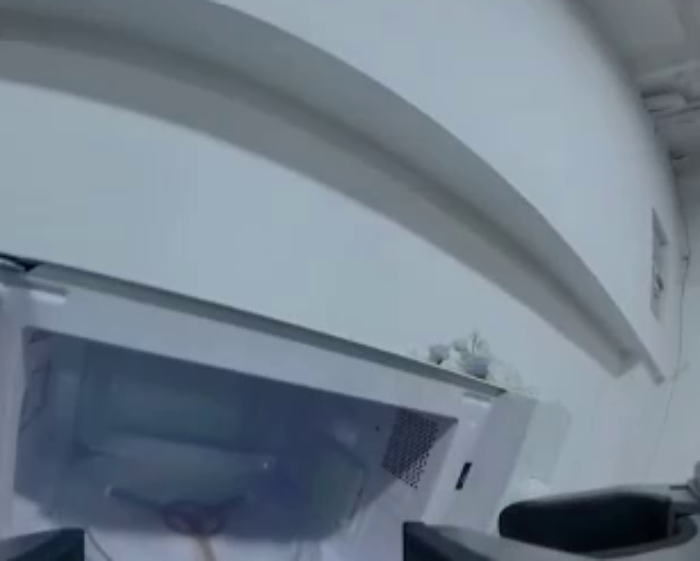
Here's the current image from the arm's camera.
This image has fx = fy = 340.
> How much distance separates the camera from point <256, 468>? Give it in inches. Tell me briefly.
15.7 inches.
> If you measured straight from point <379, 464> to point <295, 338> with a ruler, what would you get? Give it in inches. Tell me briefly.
About 7.3 inches, straight-line.
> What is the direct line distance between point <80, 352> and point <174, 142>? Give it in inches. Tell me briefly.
Best guess: 17.6 inches.
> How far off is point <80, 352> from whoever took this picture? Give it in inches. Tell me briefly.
Its depth is about 11.6 inches.
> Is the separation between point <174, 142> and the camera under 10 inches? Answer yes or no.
No
